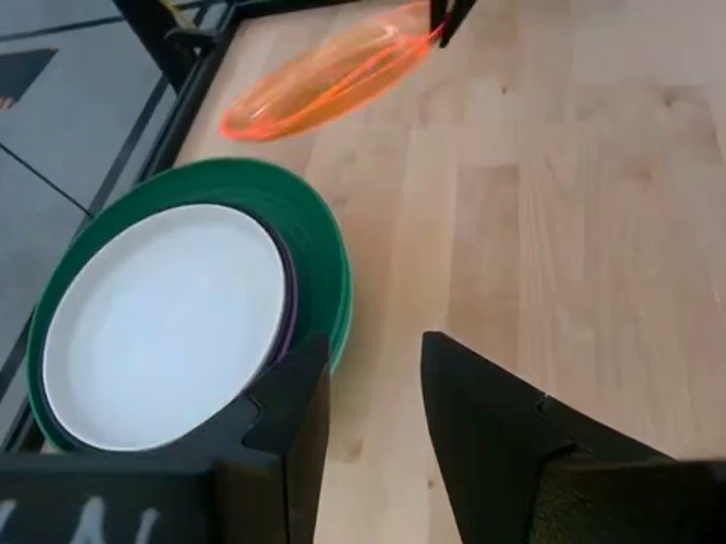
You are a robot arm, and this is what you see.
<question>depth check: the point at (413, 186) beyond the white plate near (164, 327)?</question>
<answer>yes</answer>
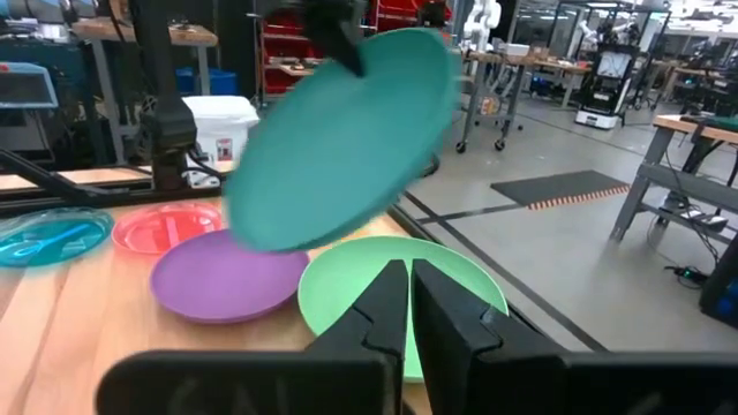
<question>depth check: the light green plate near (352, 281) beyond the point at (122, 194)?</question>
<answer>no</answer>
